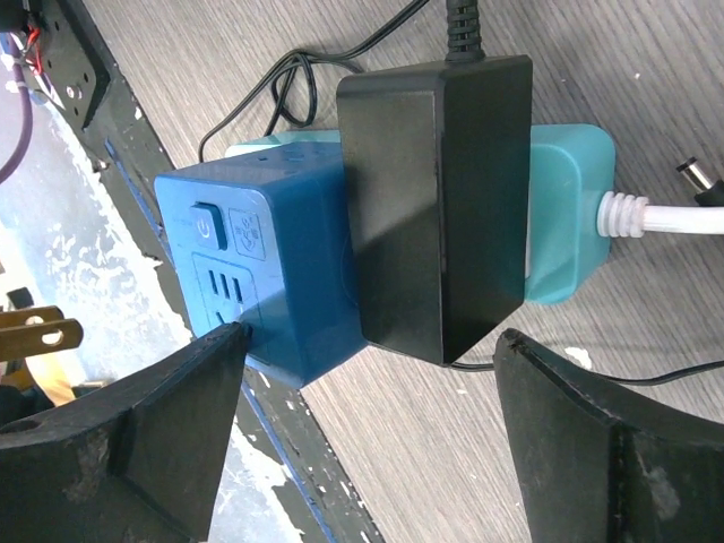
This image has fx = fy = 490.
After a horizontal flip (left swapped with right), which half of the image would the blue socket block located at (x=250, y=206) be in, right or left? right
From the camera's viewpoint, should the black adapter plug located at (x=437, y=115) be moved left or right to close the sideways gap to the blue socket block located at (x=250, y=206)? left
